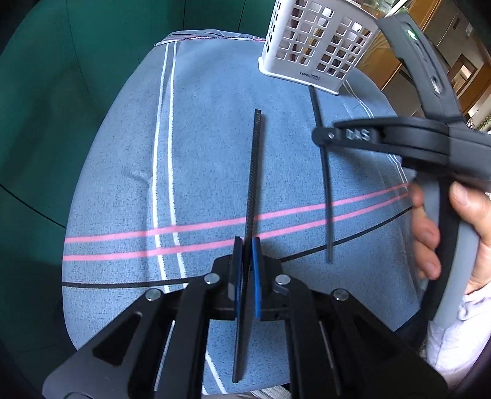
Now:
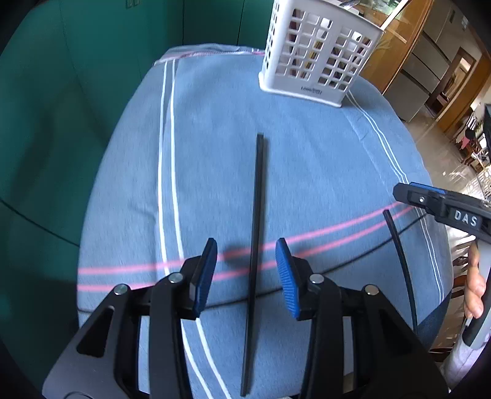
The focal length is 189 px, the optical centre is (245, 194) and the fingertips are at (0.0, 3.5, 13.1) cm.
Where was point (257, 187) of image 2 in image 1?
[253, 158]
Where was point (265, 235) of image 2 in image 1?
[261, 204]
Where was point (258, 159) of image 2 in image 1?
[255, 132]
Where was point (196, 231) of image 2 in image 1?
[190, 197]
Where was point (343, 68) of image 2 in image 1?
[342, 56]
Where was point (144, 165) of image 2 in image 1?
[141, 134]
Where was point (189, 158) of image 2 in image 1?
[187, 128]
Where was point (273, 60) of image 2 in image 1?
[274, 45]
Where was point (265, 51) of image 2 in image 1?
[267, 36]
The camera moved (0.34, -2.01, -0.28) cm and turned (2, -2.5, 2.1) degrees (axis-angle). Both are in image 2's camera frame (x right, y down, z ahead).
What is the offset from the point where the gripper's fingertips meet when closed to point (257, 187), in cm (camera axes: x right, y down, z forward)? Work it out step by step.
Match in image 1: (253, 158)
Lens distortion: small
Without the rotation = (253, 158) rotated by (-2, 2.5, -2.1) degrees = (260, 164)
Shift in y = 164 - 187 = -23 px
Pixels from centre = 164 - 194 = -30 px
Depth = (focal length * move down - pixels from centre * move ahead) / shift = (189 * (-2.01) - (-30) * (-0.28)) / (-23) = (-379.89 - 8.4) / (-23) = -388.29 / (-23) = 16.9 cm
Right of the camera = (x - centre x) * depth / focal length = (257 - 245) * 16.9 / 189 = 1.1 cm
Down from the camera = (y - centre y) * depth / focal length = (187 - 194) * 16.9 / 189 = -0.6 cm
From the fingertips = (right, down, depth) - fingertips = (1.1, -0.6, 16.9) - (0.0, 3.5, 13.1) = (1.1, -4.1, 3.8) cm
Would closing now pinch that exact spot? no
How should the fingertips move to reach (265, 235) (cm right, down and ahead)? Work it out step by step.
Match in image 1: (261, 204)
Lens distortion: small
Without the rotation = (261, 204) rotated by (-2, 2.5, -2.1) degrees = (270, 210)
Shift in y = 210 - 235 = -25 px
Pixels from centre = 210 - 194 = 16 px
Depth = (focal length * move down - pixels from centre * move ahead) / shift = (189 * (-2.01) - 16 * (-0.28)) / (-25) = (-379.89 - (-4.48)) / (-25) = -375.41 / (-25) = 15.0 cm
Right of the camera = (x - centre x) * depth / focal length = (265 - 245) * 15.0 / 189 = 1.6 cm
Down from the camera = (y - centre y) * depth / focal length = (235 - 194) * 15.0 / 189 = 3.3 cm
From the fingertips = (right, down, depth) - fingertips = (1.6, 3.3, 15.0) - (0.0, 3.5, 13.1) = (1.6, -0.2, 1.9) cm
Would closing now pinch that exact spot? no
